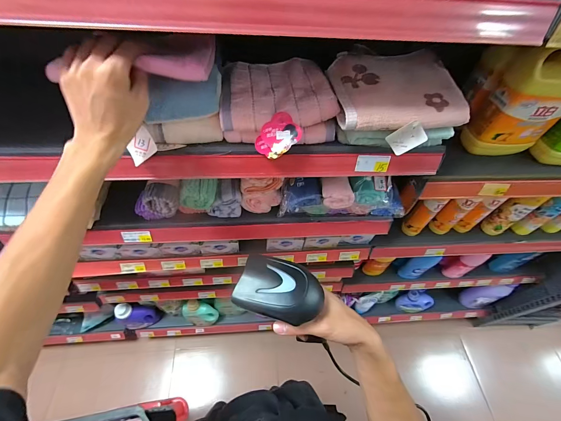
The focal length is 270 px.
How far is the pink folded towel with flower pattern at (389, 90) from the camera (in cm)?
43.4
